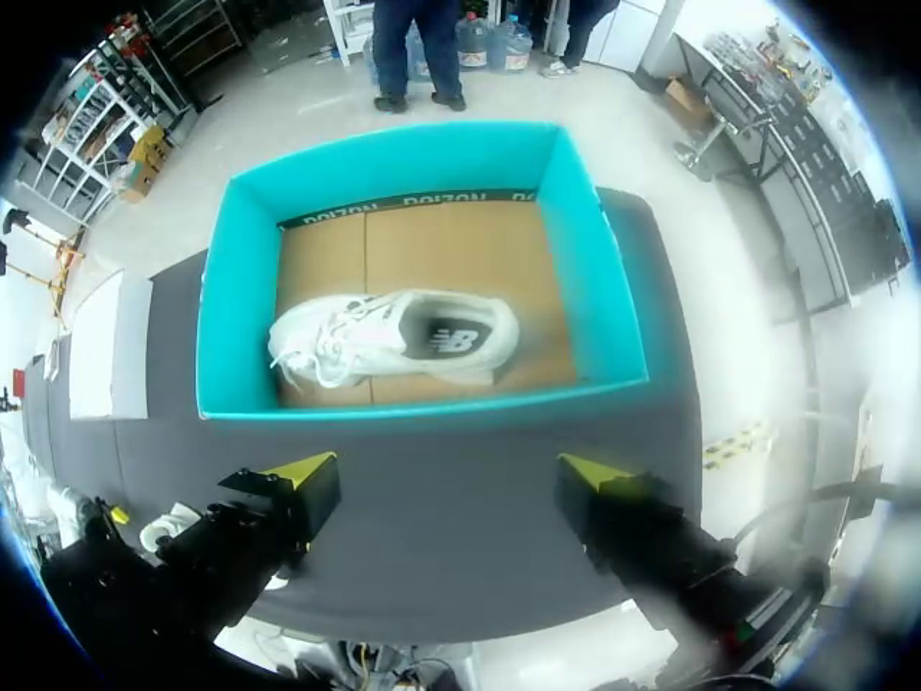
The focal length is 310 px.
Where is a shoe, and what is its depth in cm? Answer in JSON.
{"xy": [334, 341], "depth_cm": 27.9}
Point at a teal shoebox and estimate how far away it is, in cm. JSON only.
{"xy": [423, 164], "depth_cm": 31.8}
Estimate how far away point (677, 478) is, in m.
0.337
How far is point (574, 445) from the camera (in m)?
0.352
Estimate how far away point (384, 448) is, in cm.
35.6
